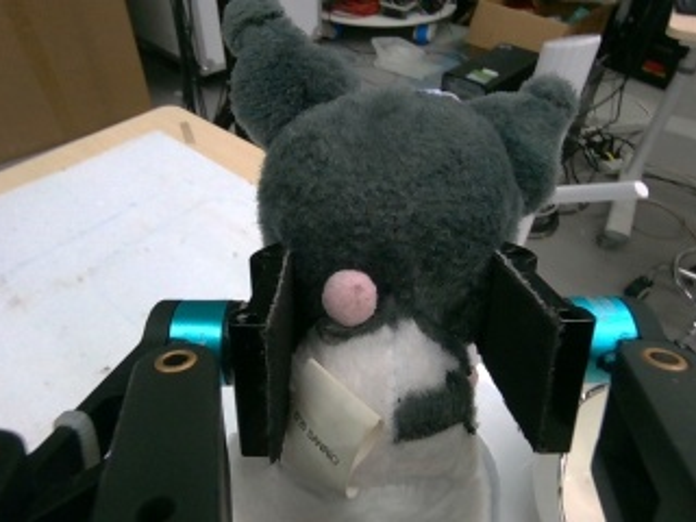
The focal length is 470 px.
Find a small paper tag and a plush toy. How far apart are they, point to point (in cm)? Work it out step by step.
Small paper tag: pixel (333, 425), depth ≈ 8.0 cm
Plush toy: pixel (407, 172), depth ≈ 8.5 cm
Gap across the image ≈ 4.6 cm
Depth gap = 8.5 − 8.0 = 0.5 cm
Distance = √(gap across the image² + depth gap²) = √(4.6² + 0.5²) = 4.6 cm
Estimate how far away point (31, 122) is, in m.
1.680
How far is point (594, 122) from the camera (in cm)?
189.5
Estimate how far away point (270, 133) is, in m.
0.110
